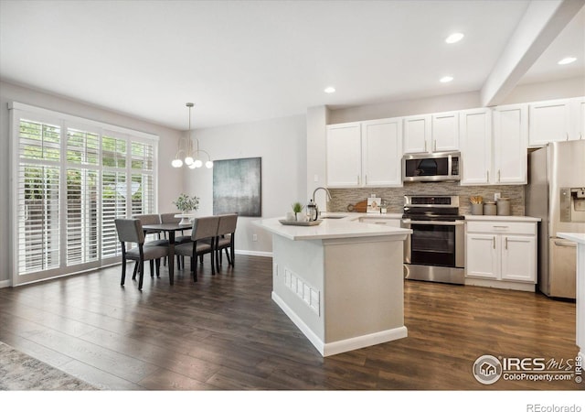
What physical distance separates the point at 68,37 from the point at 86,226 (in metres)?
2.99

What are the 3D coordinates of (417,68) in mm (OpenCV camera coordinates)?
(1528, -1684, 3475)

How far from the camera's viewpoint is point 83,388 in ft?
5.18

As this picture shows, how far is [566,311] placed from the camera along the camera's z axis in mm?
2883

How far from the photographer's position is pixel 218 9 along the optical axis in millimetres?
2379

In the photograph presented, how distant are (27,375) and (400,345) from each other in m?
2.49

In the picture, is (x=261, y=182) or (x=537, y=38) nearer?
(x=537, y=38)

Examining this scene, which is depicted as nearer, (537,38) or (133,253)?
(537,38)

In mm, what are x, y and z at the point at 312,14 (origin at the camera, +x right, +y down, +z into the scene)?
(169, -1648, 2441)

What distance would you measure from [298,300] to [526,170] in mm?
3482

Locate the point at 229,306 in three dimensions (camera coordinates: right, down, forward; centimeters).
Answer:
(-68, 108, 308)

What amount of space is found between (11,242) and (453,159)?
244 inches

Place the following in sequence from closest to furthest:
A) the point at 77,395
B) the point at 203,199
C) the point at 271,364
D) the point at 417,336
1. the point at 77,395
2. the point at 271,364
3. the point at 417,336
4. the point at 203,199

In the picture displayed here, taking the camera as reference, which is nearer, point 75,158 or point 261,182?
point 75,158

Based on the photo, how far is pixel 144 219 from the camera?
477cm

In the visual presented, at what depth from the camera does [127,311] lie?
2.94 m

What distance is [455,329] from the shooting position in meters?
2.50

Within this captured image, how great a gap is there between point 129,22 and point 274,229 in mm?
2250

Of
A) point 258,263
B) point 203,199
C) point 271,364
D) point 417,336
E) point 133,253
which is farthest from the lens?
point 203,199

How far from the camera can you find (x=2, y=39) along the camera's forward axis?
2.80 metres

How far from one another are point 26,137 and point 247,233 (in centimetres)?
375

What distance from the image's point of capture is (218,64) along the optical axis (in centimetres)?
336

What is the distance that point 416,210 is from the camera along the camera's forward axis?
14.2 feet
